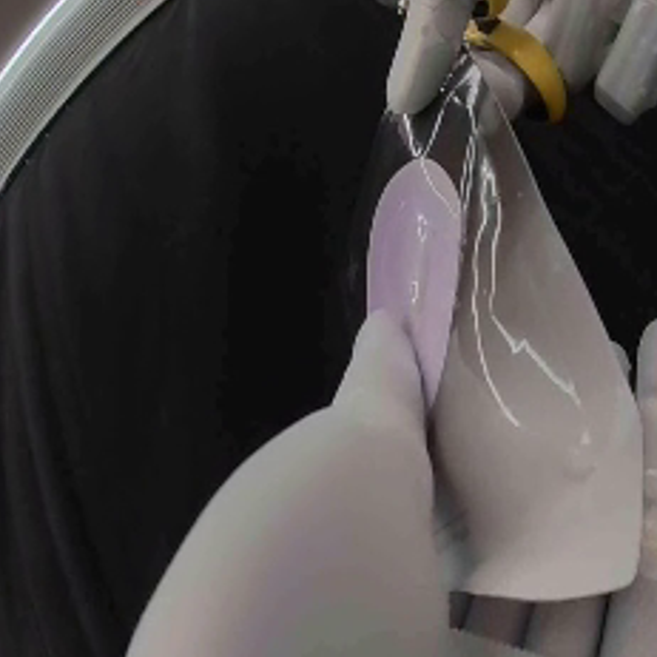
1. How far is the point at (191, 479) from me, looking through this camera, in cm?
roughly 52.3 cm
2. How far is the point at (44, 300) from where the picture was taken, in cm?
roughly 70.8 cm
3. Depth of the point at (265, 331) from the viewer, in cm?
roughly 55.6 cm
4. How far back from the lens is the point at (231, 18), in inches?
roughly 31.6 in
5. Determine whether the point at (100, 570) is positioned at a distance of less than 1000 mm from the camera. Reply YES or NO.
YES
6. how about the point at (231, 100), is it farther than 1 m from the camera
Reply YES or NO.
NO
